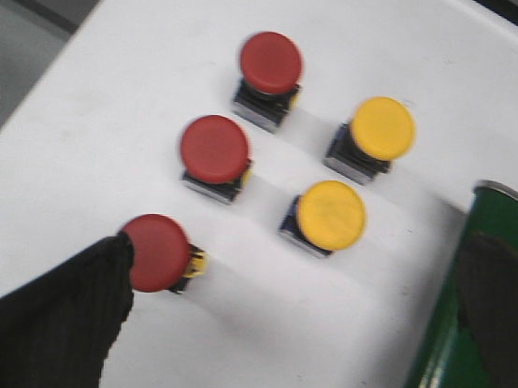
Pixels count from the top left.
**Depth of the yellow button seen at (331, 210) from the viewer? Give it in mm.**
250

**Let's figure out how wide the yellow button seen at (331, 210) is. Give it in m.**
0.037

